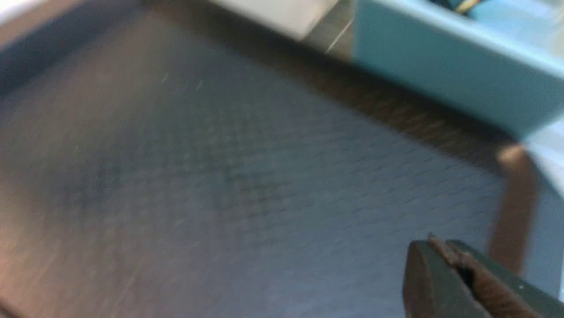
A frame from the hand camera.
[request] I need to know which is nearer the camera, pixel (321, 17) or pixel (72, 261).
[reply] pixel (72, 261)
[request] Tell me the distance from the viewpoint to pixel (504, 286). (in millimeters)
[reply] 86
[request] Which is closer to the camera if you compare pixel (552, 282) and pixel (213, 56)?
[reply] pixel (552, 282)
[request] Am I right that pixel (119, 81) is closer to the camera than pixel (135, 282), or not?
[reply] No.
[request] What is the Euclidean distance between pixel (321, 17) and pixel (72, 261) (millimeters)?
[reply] 314
